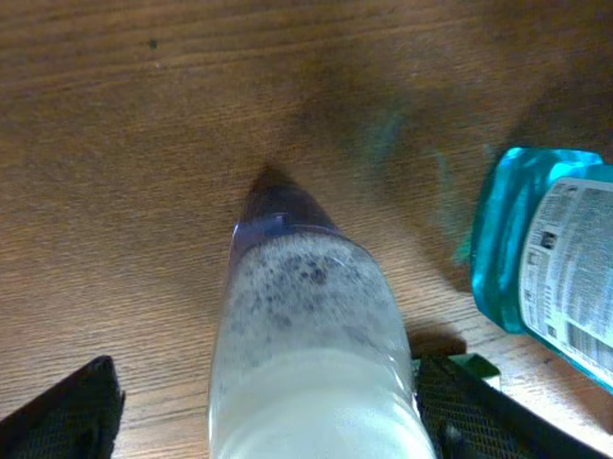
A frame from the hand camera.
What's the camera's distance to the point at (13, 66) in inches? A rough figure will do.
6 in.

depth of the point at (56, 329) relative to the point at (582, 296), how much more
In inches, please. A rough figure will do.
2 in.

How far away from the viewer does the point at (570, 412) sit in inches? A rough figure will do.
9 in.

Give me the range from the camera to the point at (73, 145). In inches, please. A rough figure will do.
7 in.

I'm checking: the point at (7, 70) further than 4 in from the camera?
Yep.

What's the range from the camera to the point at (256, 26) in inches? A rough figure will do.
7 in.

